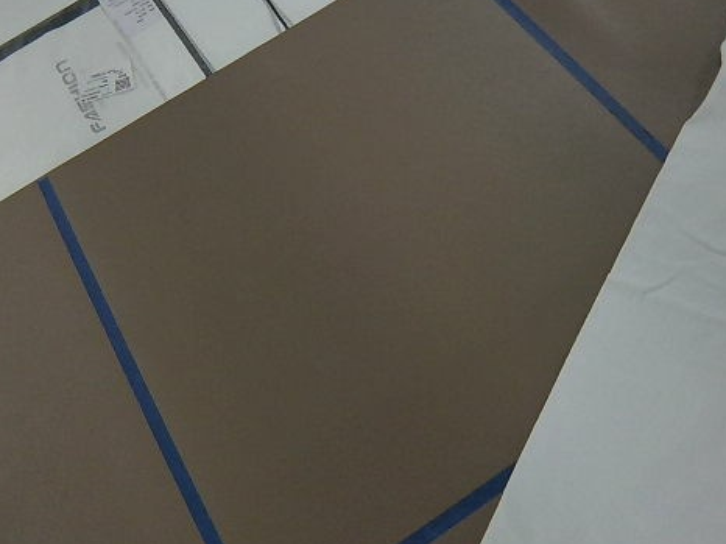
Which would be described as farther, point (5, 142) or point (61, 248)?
point (5, 142)

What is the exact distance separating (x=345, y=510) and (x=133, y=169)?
317 mm

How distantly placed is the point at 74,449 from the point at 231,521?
0.409ft

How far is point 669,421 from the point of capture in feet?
1.464

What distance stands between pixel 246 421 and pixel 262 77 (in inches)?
11.25

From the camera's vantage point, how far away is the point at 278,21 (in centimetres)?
76.2

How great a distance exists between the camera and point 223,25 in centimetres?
77.1

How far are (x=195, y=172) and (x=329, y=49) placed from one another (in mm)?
153

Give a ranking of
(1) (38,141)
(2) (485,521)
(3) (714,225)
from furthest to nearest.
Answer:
(1) (38,141) > (3) (714,225) > (2) (485,521)

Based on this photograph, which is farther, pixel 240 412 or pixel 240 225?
pixel 240 225

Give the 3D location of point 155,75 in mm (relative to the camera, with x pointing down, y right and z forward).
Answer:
(-206, -218, 754)

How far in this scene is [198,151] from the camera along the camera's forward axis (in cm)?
58.1

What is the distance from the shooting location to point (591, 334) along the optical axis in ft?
1.556

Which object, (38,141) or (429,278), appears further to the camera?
(38,141)

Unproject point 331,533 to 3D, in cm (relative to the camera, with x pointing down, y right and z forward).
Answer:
(16.1, -2.0, 45.3)

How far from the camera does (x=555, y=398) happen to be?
1.516ft

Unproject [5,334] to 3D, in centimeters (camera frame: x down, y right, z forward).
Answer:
(4.7, -26.7, 54.3)

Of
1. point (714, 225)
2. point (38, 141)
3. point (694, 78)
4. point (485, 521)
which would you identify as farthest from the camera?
point (38, 141)

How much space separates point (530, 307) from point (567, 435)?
0.086m

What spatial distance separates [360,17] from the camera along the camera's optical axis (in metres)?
0.609

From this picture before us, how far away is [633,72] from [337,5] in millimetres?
251

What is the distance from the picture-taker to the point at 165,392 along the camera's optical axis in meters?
0.506

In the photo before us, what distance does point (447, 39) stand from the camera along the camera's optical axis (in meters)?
0.587
